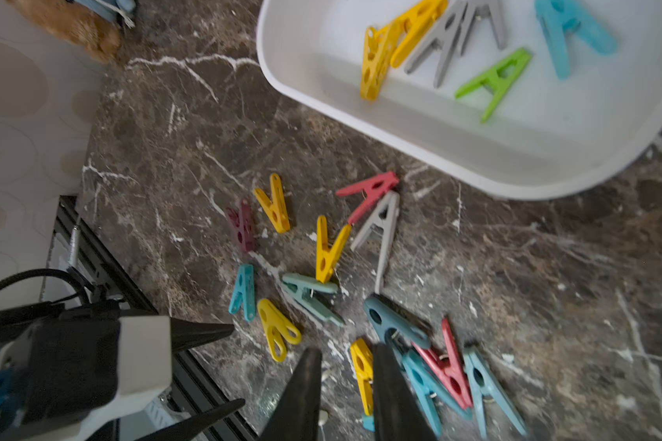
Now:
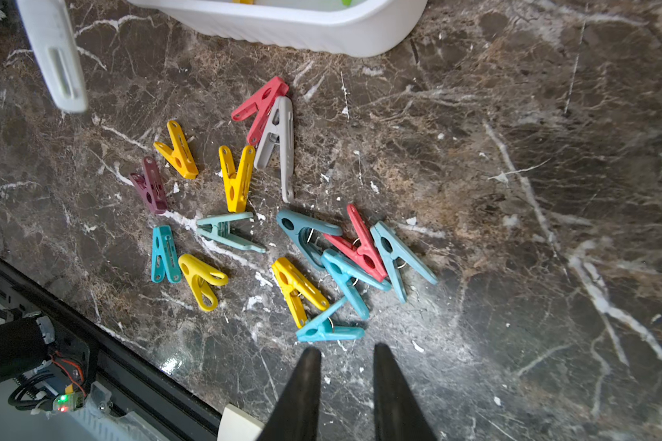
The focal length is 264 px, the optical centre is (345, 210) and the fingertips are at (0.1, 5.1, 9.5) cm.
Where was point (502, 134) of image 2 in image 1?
[637, 310]
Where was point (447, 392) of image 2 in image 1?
out of view
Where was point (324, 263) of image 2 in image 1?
[405, 366]
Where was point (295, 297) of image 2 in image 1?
[367, 383]
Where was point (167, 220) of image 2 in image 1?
[250, 259]
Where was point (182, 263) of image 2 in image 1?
[261, 308]
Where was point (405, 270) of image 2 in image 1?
[490, 403]
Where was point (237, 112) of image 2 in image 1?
[344, 191]
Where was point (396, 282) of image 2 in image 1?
[481, 417]
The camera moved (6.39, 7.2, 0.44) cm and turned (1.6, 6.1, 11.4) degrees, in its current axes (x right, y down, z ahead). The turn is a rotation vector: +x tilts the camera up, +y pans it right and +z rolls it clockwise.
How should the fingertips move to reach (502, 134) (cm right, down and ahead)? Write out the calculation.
Match in image 1: (637, 310)
Lens distortion: small, but non-square pixels can throw off triangulation
Depth ~ 16.9 cm
Right of the camera ~ 10.1 cm
Down from the camera ~ -4.6 cm
From the fingertips = (right, down, depth) - fingertips = (10.1, -4.6, 16.9) - (0.1, 5.1, 9.5) = (10.0, -9.7, 7.4) cm
Would closing now pinch that exact spot? no
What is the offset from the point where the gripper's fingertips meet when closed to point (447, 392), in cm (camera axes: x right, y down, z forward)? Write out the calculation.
Match in image 1: out of view, so can't triangulate
Depth ~ 18.7 cm
Right of the camera ~ 7.2 cm
Down from the camera ~ 12.1 cm
From the fingertips = (right, down, depth) - fingertips = (7.2, 12.1, 18.7) - (0.1, 5.1, 9.5) = (7.1, 7.0, 9.2) cm
Would closing now pinch that exact spot? no
